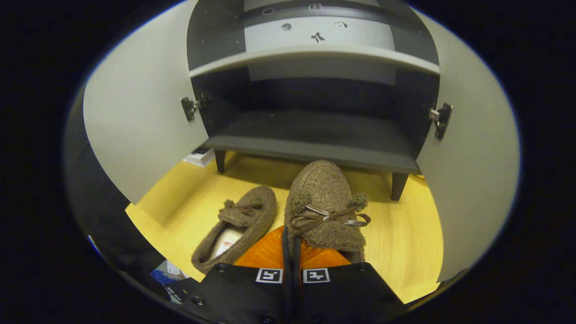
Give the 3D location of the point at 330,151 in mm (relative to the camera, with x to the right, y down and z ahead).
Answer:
(73, -20, 258)

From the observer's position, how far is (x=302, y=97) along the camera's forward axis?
0.484 meters

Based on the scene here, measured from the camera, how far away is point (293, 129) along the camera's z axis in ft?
1.110

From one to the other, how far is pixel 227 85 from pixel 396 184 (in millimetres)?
529

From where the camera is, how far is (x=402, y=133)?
11.48 inches

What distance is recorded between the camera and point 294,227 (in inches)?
4.39

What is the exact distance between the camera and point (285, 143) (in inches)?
11.54

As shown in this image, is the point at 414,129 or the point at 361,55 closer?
the point at 361,55

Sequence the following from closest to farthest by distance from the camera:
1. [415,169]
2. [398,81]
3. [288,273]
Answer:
[288,273]
[415,169]
[398,81]

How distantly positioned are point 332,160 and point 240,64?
29.5 centimetres

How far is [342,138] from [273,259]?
0.273 m

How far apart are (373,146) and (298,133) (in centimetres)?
15.8

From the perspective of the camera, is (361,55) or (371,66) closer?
(361,55)

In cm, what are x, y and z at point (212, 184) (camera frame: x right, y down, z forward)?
(-21.1, 6.9, 38.3)

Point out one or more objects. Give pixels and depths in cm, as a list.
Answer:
- fuzzy brown slipper [325,202]: 13.4 cm

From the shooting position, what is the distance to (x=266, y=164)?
43.3cm

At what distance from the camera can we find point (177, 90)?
0.225m

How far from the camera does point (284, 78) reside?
45.6cm
